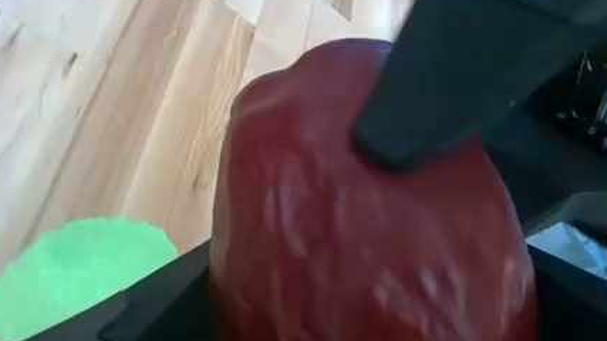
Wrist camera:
**Question:** Report the depth value at the dark red fruit at (374, 255). (Unit: mm)
**Answer:** 69 millimeters

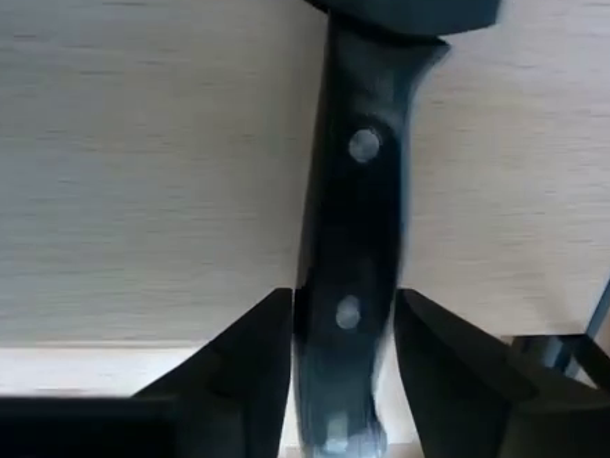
**Question:** Report the depth value at the black knife handle at (346, 242). (Unit: mm)
**Answer:** 94 millimeters

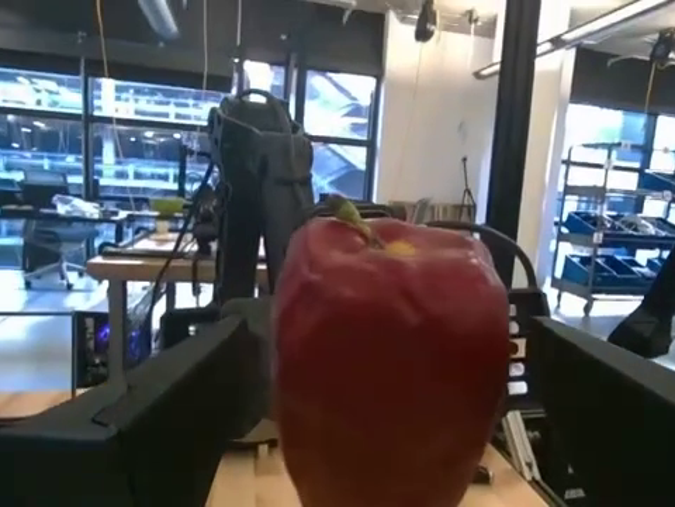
**Question:** Report the depth value at the spot at pixel (208, 442). (Unit: mm)
**Answer:** 84 millimeters

